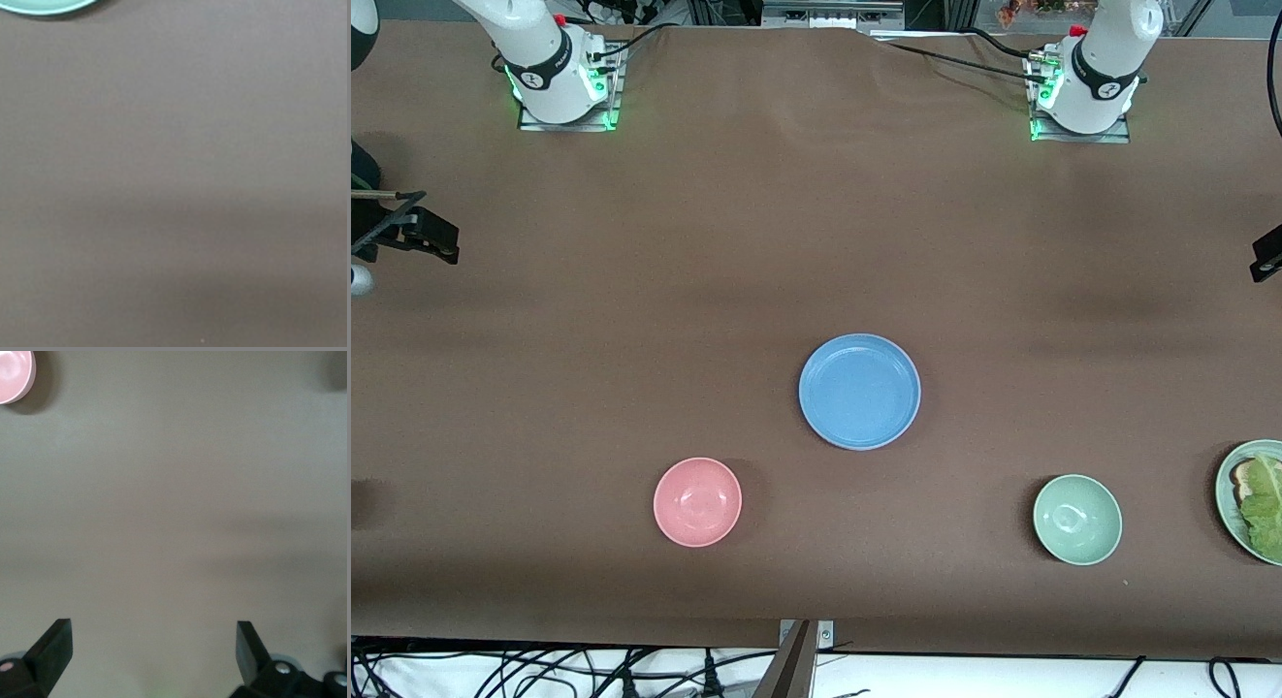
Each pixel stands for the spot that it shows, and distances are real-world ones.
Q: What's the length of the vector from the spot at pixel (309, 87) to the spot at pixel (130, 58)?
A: Around 15.7cm, point to point.
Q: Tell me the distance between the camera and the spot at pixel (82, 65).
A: The spot at pixel (82, 65) sits about 57.4cm away.
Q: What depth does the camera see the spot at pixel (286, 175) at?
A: 55.4cm from the camera.
